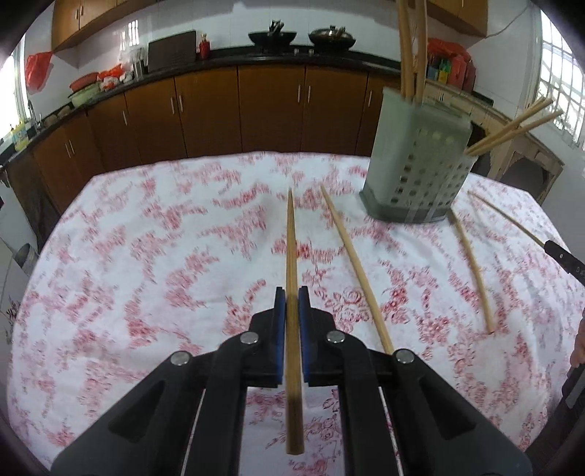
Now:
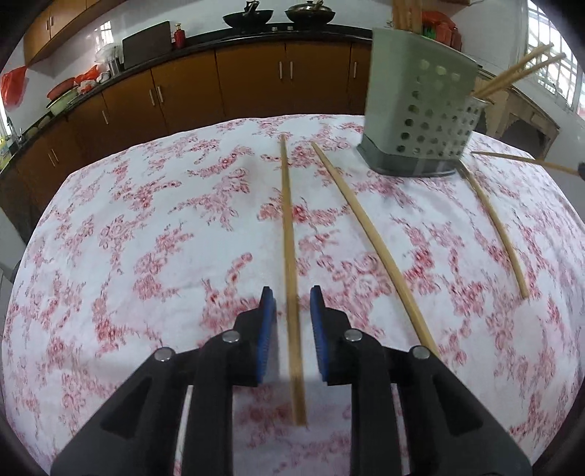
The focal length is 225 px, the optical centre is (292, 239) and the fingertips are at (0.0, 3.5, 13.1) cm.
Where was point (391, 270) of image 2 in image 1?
[371, 303]
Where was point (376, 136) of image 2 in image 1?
[375, 187]
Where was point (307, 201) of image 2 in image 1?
[311, 241]
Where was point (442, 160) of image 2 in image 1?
[432, 209]
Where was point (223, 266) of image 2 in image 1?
[243, 287]
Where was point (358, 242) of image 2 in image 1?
[348, 278]
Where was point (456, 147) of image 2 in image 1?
[446, 198]
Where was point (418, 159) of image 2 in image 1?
[409, 209]
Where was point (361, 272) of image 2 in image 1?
[347, 302]
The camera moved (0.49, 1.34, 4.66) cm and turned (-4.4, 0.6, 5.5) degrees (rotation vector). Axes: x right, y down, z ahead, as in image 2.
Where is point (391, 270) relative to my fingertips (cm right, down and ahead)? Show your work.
In image 1: (371, 303)
Lens distortion: small
Without the rotation = (371, 303) rotated by (4.4, -0.6, -5.5) degrees = (372, 277)
Parallax in x = 372 - 391 = -19 px
Pixels from centre = 372 - 292 = 80 px
Depth = (focal length · move right - pixels from centre · move ahead) / parallax = (225 · 0.49 - 80 · 4.66) / (-19) = (110.25 - 372.8) / (-19) = -262.55 / (-19) = 13.8 cm
Right of the camera ≈ 6.6 cm
Down from the camera ≈ 2.1 cm
Offset = (right, down, depth) - fingertips = (6.6, 2.1, 13.8) - (0.0, 3.5, 13.1) = (6.6, -1.4, 0.7) cm
Is that point where the fingertips would close? no
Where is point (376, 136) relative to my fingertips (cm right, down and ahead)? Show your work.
In image 1: (375, 187)
Lens distortion: too large to triangulate
Estimated depth ≈ 19.6 cm
Right of the camera ≈ 8.3 cm
Down from the camera ≈ -10.2 cm
Offset = (right, down, depth) - fingertips = (8.3, -10.2, 19.6) - (0.0, 3.5, 13.1) = (8.3, -13.7, 6.5) cm
Is that point where the fingertips would close? no
